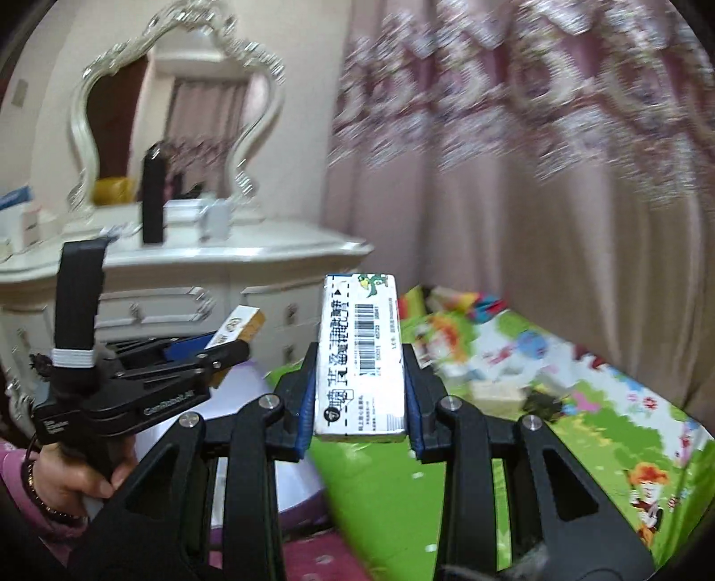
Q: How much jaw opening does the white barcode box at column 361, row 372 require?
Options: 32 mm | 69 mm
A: 32 mm
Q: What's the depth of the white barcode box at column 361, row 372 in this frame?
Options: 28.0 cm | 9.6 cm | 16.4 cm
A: 9.6 cm
